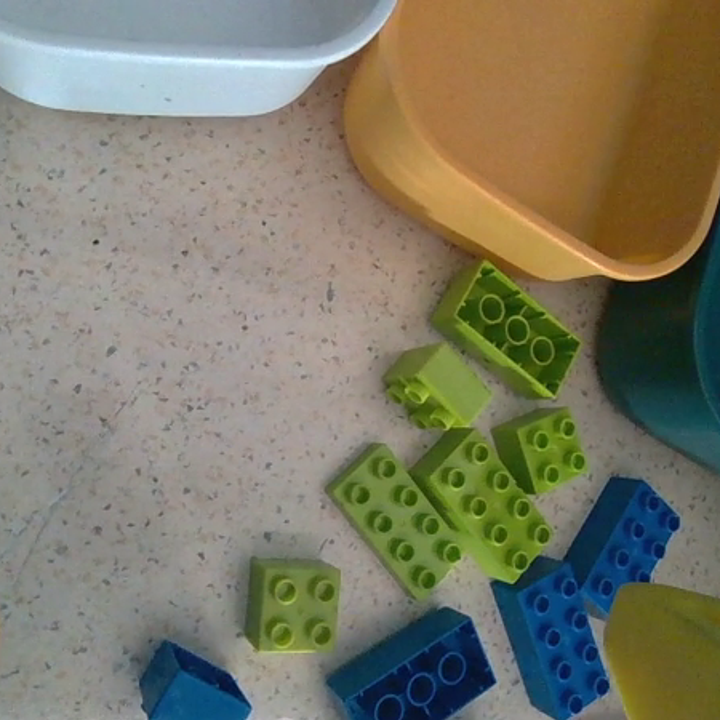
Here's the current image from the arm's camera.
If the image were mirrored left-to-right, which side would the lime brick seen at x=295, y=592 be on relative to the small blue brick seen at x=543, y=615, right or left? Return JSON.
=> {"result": "right"}
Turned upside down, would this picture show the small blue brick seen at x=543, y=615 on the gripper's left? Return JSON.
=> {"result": "yes"}
